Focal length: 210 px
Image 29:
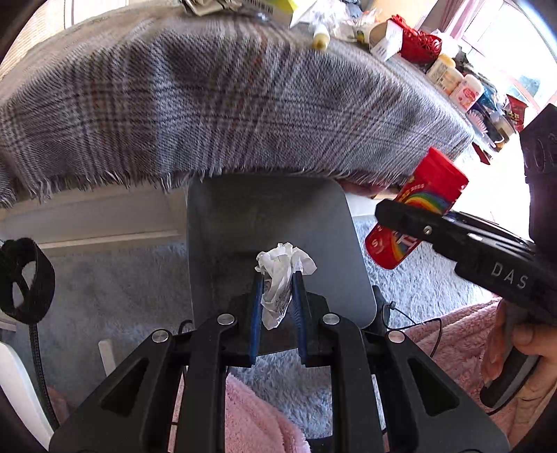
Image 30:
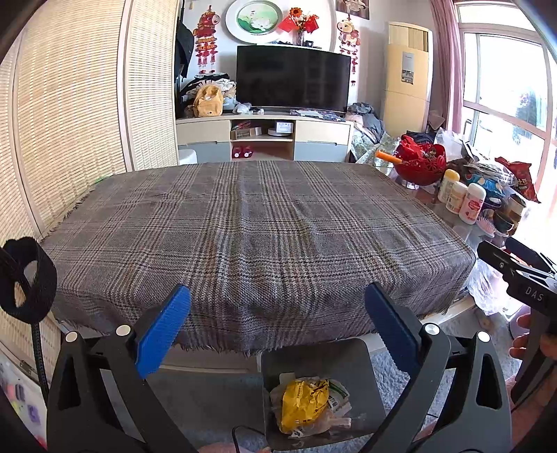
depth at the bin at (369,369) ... 0.286 m.
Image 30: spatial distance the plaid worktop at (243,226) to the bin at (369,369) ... 0.335 m.
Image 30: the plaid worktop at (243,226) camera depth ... 0.359 m.
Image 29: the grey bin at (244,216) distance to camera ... 0.218 m.
